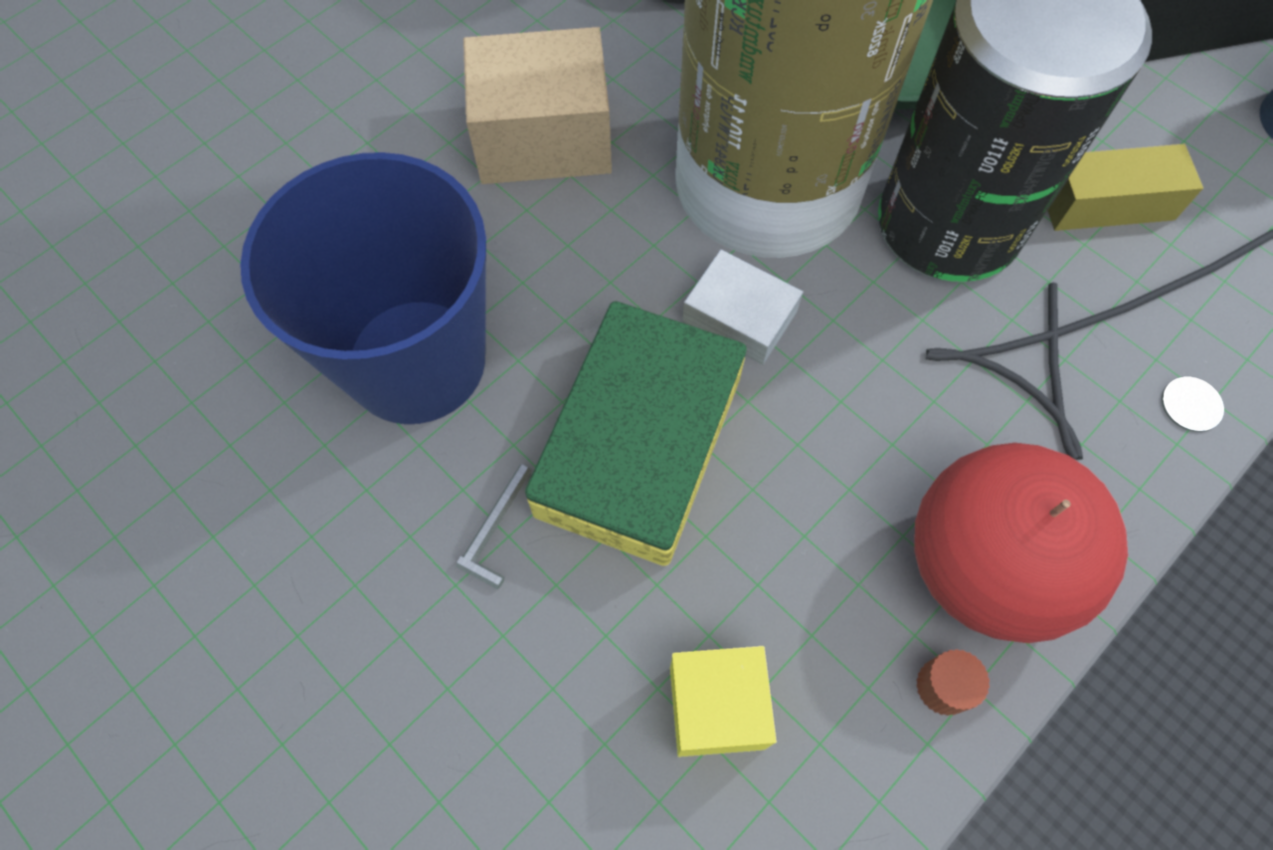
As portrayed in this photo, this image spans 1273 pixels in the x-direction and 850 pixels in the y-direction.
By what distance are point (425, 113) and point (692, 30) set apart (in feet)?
0.55

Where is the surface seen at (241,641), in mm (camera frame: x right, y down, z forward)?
(-150, 82, 355)

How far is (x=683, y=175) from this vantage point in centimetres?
41.5

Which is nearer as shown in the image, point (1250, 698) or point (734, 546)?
point (734, 546)

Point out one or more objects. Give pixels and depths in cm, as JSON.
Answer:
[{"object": "block", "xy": [1127, 188], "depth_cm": 40.8}, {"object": "cap", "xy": [953, 683], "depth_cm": 33.0}]

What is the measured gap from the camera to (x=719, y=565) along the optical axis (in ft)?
1.20

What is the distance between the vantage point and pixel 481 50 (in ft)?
1.36

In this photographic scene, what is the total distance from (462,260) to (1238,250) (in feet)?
1.12

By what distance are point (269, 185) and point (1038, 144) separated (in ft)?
1.09

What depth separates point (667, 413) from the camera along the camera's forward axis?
0.36 meters

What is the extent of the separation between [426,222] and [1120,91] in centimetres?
25.1

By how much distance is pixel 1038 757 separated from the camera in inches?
42.98

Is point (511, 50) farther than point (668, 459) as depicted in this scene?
Yes

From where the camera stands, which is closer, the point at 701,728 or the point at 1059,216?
the point at 701,728

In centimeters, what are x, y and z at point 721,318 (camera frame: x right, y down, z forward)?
(3.5, -4.4, 39.0)

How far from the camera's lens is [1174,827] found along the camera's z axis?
1.06 meters

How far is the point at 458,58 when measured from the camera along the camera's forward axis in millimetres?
470

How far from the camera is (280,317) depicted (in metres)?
0.34
